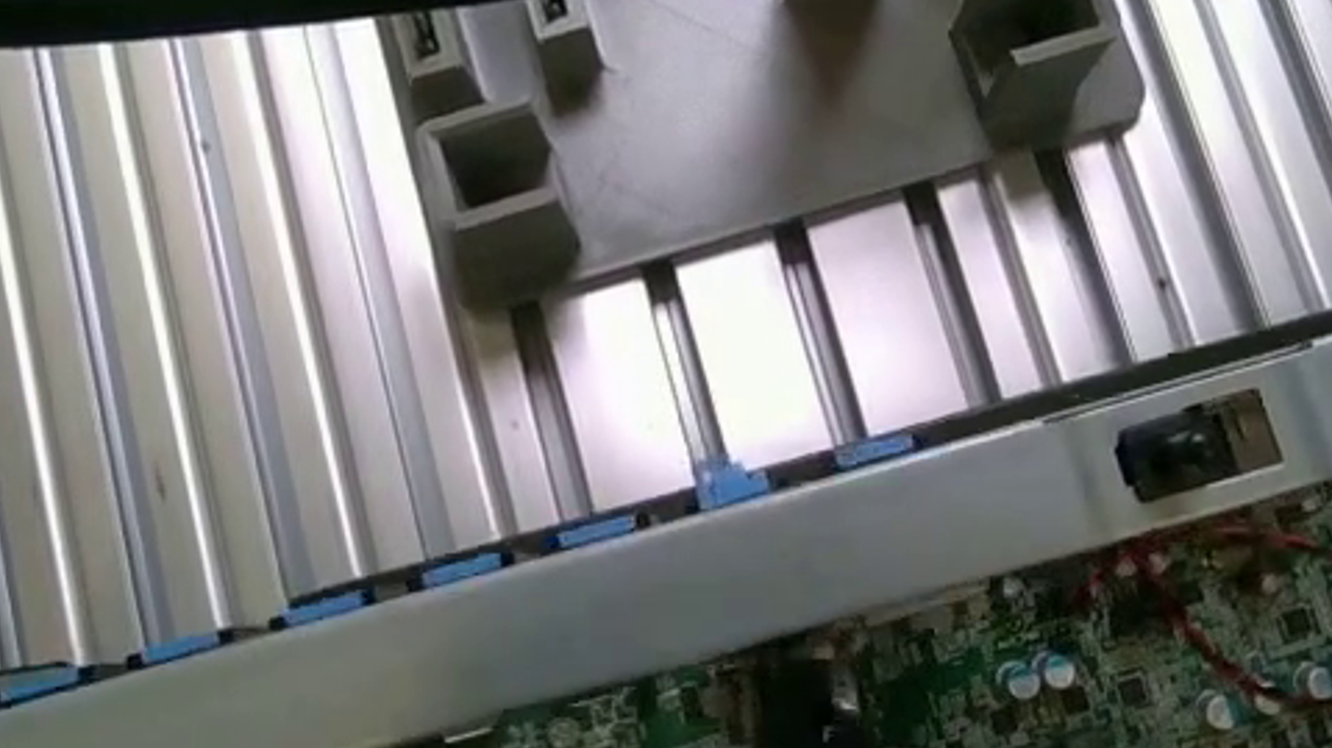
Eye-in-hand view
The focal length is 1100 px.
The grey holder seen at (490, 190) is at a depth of 0.296 m.
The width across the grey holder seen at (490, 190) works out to 0.032 m.
